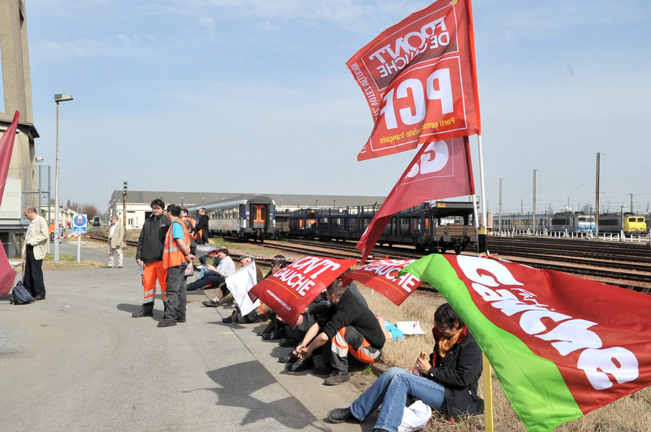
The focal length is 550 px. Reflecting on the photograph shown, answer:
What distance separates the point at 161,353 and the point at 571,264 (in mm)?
19864

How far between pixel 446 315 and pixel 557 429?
46.6 inches

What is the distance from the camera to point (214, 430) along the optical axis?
4.62 metres

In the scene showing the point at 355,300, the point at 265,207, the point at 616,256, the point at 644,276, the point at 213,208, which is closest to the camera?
the point at 355,300

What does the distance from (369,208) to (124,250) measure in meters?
16.3

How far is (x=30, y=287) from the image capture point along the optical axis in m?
11.2

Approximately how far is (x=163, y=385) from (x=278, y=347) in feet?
6.73

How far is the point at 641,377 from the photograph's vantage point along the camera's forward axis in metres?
2.77

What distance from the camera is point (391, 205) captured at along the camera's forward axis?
5137 mm

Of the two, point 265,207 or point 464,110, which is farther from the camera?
point 265,207

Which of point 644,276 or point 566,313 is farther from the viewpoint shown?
point 644,276

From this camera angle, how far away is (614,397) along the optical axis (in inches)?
108

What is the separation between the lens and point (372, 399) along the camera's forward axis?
15.3 ft

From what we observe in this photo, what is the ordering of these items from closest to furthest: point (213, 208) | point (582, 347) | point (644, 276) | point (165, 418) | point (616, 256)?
point (582, 347)
point (165, 418)
point (644, 276)
point (616, 256)
point (213, 208)

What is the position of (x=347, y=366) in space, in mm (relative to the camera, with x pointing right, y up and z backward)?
(237, -1636, -5977)

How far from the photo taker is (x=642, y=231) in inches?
2429

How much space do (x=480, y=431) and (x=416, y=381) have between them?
23.6 inches

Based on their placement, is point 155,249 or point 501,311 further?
point 155,249

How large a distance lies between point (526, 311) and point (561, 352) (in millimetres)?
340

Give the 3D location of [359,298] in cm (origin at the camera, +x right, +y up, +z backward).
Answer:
(37, -90, -602)

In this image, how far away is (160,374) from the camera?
6184 mm

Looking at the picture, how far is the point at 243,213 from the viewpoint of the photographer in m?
37.9

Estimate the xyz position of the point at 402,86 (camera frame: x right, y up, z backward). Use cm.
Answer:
(79, 132, -563)
